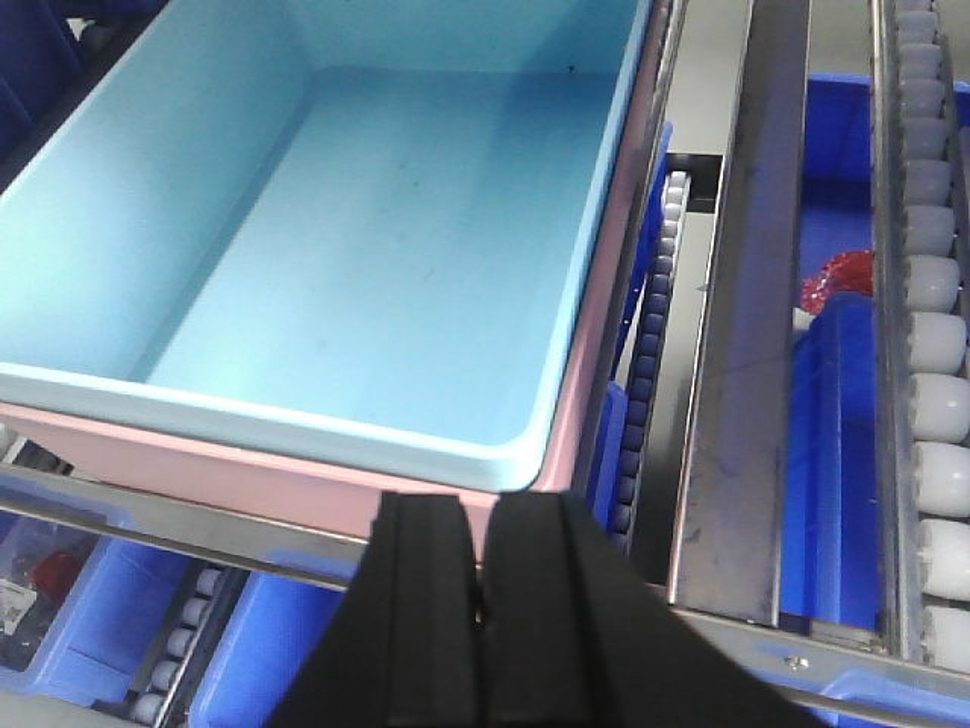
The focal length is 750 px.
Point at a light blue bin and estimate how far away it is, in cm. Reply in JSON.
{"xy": [305, 235], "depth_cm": 44.4}
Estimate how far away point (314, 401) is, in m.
0.379
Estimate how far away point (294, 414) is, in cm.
26.3
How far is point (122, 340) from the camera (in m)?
0.393
